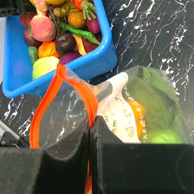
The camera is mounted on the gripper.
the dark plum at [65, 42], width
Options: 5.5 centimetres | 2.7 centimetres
5.5 centimetres
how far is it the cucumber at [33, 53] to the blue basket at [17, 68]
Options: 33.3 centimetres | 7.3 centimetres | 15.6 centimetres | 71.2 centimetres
7.3 centimetres
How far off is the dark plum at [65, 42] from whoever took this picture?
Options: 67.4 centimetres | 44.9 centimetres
44.9 centimetres
